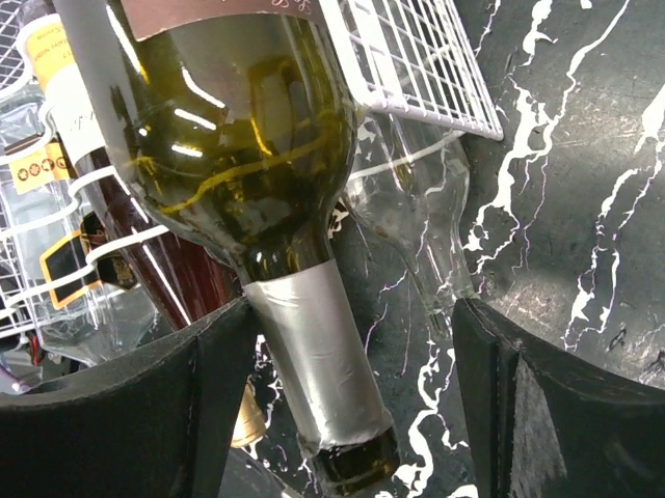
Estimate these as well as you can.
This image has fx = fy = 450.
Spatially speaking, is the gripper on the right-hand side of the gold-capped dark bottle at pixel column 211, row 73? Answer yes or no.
Yes.
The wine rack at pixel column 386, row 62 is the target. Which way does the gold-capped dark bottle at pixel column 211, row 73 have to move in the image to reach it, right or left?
Right.
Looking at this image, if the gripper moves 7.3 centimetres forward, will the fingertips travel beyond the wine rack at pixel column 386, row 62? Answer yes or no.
Yes.
